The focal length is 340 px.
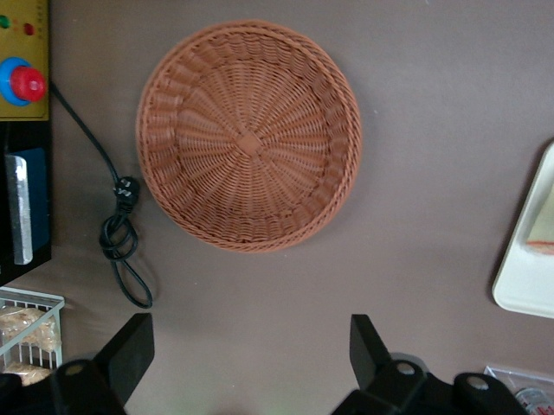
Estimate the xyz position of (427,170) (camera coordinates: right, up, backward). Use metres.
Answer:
(0.208, 0.058, -0.472)

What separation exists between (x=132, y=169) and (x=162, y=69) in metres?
0.17

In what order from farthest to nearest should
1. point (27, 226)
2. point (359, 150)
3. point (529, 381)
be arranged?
1. point (529, 381)
2. point (27, 226)
3. point (359, 150)

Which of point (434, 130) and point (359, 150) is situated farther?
point (434, 130)

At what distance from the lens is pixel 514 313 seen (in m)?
0.52

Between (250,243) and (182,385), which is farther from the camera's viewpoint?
(182,385)

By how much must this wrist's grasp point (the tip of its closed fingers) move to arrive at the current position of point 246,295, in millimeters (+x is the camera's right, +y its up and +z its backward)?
(-43, -86, -392)

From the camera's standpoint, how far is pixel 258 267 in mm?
539

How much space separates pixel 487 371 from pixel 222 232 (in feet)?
1.61

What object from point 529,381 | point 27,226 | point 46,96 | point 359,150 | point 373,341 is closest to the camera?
point 373,341

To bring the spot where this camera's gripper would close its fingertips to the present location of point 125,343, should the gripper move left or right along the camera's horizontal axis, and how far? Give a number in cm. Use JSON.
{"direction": "left", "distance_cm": 4.4}

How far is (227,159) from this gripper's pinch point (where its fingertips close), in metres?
0.35

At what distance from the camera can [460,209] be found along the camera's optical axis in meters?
0.48

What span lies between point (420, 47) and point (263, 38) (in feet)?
0.67

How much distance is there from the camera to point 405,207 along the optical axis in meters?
0.49

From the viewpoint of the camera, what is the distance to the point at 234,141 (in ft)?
1.55

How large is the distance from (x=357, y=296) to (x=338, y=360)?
128mm

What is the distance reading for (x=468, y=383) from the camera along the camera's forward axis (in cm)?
9.6

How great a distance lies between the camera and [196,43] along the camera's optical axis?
404 mm

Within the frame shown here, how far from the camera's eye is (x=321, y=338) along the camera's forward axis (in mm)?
565

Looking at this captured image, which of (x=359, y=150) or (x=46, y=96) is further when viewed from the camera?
(x=46, y=96)

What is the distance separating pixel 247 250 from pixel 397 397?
388 millimetres

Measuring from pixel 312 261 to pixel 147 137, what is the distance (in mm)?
300

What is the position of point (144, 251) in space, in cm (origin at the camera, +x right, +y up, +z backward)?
(-22.2, -6.4, -55.0)

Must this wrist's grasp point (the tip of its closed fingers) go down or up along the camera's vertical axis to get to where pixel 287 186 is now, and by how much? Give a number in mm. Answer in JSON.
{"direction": "up", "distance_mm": 89}

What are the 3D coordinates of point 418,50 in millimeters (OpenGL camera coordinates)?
(180, 209, -431)

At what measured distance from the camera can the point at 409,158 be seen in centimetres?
47.0
